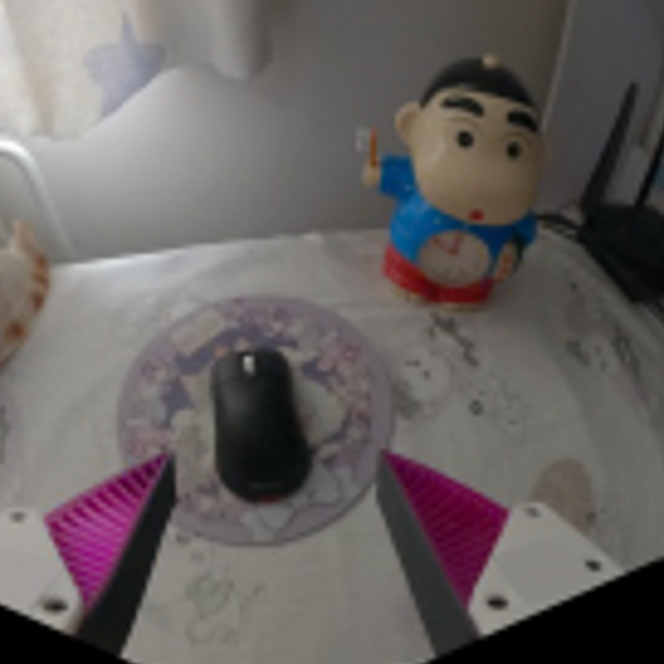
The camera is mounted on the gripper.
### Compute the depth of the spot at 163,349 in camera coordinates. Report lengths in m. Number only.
0.356

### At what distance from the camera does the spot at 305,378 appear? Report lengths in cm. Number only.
35.3

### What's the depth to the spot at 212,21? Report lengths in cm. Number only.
37.0

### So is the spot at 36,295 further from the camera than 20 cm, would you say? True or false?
True

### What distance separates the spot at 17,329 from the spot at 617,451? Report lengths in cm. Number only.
59.9

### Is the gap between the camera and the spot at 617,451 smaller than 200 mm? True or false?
False

